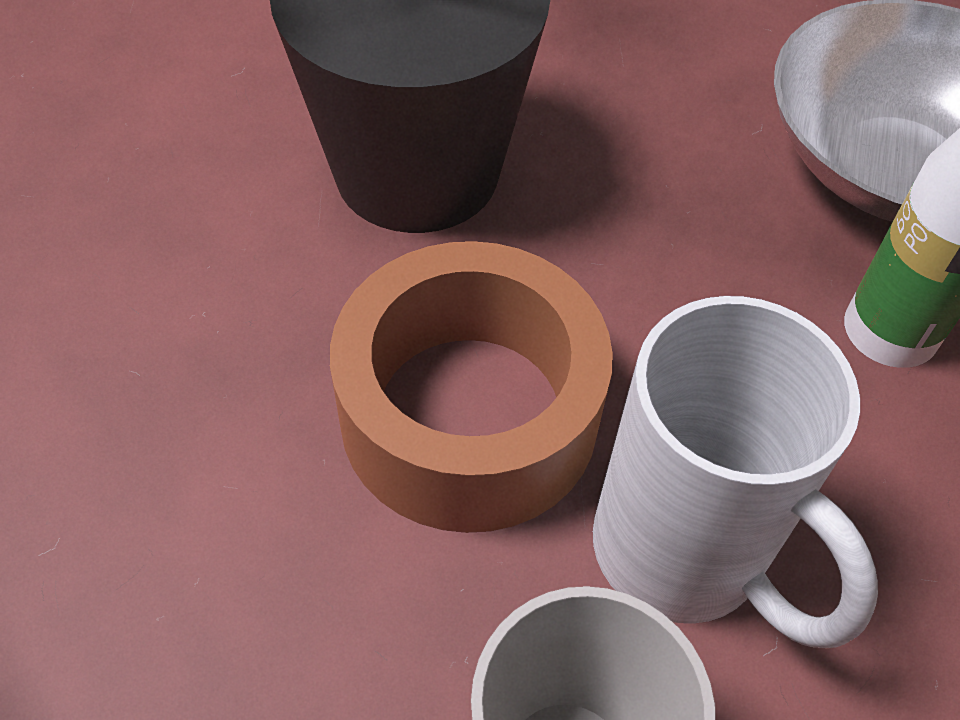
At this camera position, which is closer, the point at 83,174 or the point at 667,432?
the point at 667,432

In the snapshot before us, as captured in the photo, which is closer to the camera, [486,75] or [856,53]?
[486,75]

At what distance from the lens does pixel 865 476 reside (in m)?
0.42

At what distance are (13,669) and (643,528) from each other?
0.23m

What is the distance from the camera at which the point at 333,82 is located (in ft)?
1.31

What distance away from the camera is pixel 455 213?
479 mm

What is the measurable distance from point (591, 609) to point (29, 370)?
0.27 meters

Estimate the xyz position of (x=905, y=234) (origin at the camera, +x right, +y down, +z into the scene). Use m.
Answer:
(0.166, -0.049, 0.401)

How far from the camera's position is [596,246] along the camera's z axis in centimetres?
48.5

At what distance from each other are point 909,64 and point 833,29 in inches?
1.89

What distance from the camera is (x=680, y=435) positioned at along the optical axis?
394 mm

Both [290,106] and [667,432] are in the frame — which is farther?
[290,106]

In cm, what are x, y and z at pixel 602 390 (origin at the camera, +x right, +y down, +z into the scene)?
(4.5, 1.1, 38.2)

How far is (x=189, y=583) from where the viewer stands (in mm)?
387

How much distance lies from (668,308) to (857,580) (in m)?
0.19

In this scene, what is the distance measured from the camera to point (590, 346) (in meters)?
0.39

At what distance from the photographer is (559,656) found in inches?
13.07
